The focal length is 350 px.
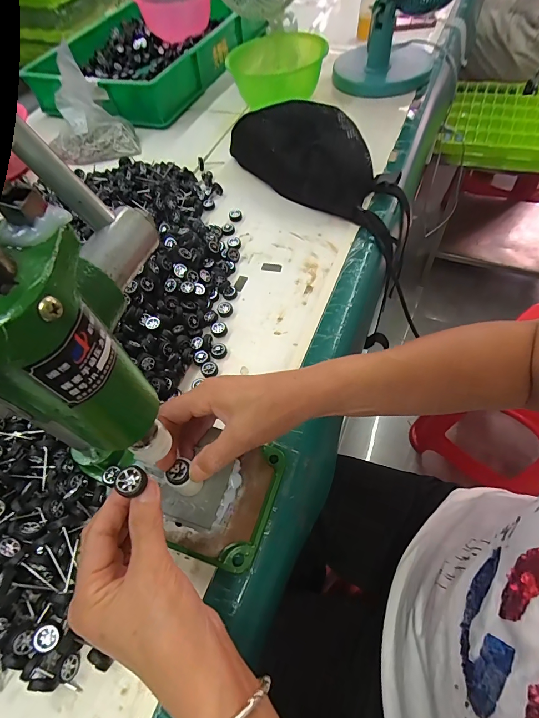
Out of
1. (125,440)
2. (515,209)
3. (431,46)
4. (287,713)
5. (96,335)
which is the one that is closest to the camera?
(96,335)

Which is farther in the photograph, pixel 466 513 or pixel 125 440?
pixel 466 513

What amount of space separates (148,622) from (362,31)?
118.0cm

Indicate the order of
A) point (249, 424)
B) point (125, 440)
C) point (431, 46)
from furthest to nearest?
point (431, 46) → point (249, 424) → point (125, 440)

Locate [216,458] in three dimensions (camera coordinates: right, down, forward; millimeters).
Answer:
(-40, 76, 259)

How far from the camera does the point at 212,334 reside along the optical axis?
444 millimetres

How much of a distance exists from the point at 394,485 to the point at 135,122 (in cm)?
88.6

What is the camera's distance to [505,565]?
0.769 ft

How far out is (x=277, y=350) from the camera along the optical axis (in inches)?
16.96

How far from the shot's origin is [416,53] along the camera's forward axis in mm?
804

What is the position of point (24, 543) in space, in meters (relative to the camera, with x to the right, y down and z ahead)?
(-0.211, 0.160, 0.288)

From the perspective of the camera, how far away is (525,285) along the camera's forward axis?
1.458 metres

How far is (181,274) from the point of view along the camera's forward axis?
47.5 centimetres

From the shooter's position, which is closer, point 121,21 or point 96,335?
point 96,335

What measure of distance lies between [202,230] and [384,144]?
554 millimetres

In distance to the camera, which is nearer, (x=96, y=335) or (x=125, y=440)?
(x=96, y=335)

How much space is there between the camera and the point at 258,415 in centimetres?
26.2

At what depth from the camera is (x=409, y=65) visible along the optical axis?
788mm

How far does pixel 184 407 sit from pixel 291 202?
17.09 inches

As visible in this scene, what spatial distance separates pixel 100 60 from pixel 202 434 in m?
1.088

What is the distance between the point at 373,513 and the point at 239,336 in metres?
0.351

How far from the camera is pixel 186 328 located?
44.3 cm

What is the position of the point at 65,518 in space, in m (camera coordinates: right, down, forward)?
(-0.182, 0.143, 0.301)
